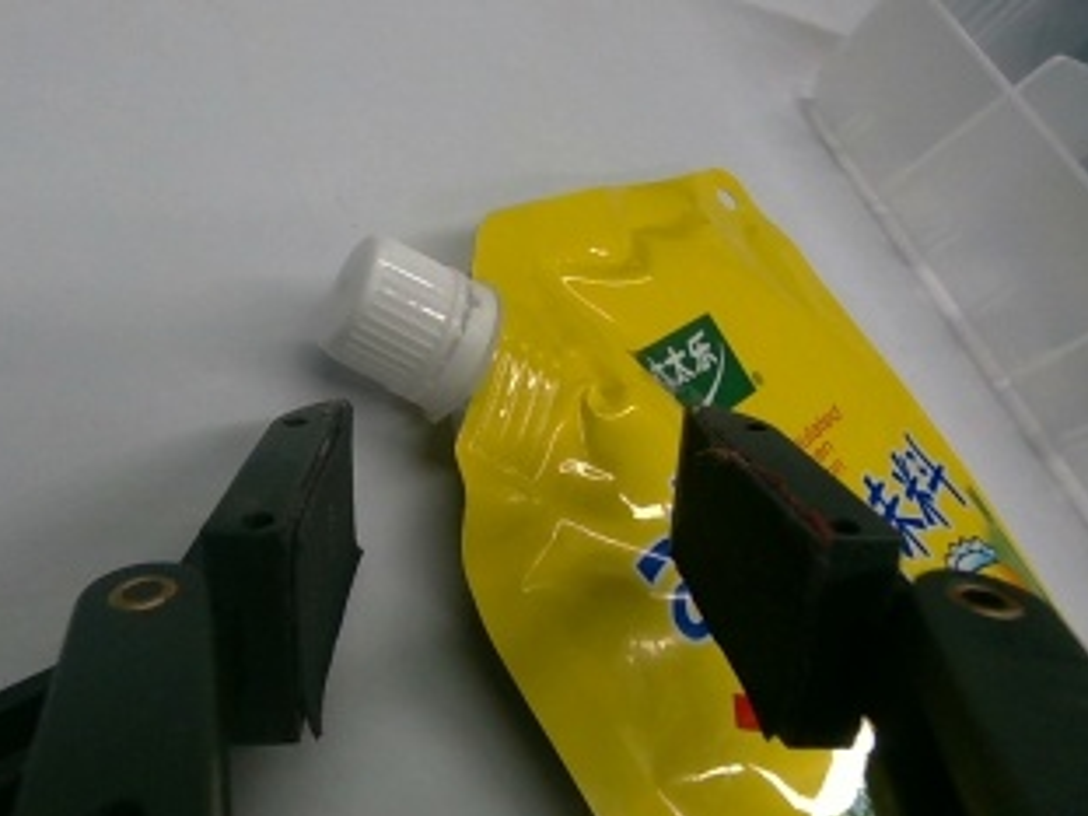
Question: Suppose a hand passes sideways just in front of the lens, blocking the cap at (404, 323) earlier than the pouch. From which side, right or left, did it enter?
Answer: Left

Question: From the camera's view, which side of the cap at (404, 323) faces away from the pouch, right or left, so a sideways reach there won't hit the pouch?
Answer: Left

